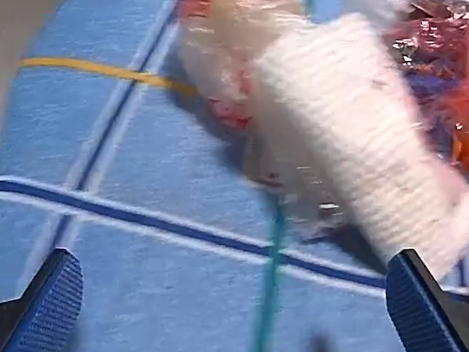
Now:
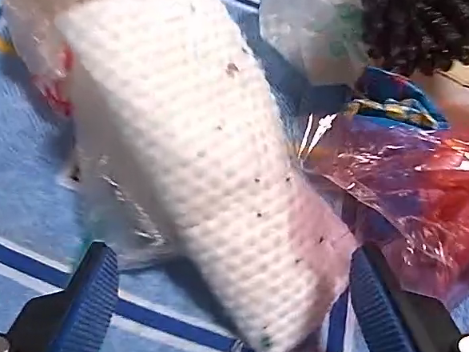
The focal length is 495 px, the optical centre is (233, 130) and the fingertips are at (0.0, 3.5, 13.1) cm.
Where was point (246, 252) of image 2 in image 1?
[395, 216]
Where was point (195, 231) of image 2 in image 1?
[357, 205]
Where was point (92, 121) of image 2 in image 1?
[279, 132]
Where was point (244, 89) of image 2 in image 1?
[388, 98]
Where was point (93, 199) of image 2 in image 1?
[288, 190]
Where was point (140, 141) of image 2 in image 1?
[316, 143]
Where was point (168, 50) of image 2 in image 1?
[331, 76]
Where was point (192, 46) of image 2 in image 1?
[348, 70]
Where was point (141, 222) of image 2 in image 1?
[325, 201]
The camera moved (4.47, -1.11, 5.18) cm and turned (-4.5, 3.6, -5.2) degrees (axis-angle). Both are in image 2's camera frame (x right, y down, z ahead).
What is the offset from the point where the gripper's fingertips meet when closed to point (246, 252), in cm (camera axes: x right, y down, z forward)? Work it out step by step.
Match in image 1: (395, 216)
Lens distortion: too large to triangulate
Depth by eye ≈ 12.1 cm
Right of the camera = (x - centre x) * depth / focal length = (246 - 233) * 12.1 / 495 = 0.3 cm
Down from the camera = (y - centre y) * depth / focal length = (252 - 130) * 12.1 / 495 = 3.0 cm
Offset = (right, down, depth) - fingertips = (0.3, 3.0, 12.1) - (0.0, 3.5, 13.1) = (0.3, -0.5, -1.0) cm
Between the fingers? yes
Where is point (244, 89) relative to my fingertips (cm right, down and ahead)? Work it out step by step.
Match in image 1: (388, 98)
Lens distortion: small
Without the rotation = (388, 98) rotated by (4.5, -3.6, 5.2) degrees = (359, 72)
Shift in x = 359 - 244 = 115 px
Pixels from centre = 359 - 233 = 126 px
Depth = (focal length * move right - pixels from centre * move ahead) / shift = (495 * 4.47 - 126 * 5.18) / 115 = (2212.65 - 652.68) / 115 = 1559.97 / 115 = 13.6 cm
Right of the camera = (x - centre x) * depth / focal length = (244 - 233) * 13.6 / 495 = 0.3 cm
Down from the camera = (y - centre y) * depth / focal length = (89 - 130) * 13.6 / 495 = -1.1 cm
Offset = (right, down, depth) - fingertips = (0.3, -1.1, 13.6) - (0.0, 3.5, 13.1) = (0.3, -4.6, 0.5) cm
Between the fingers? no
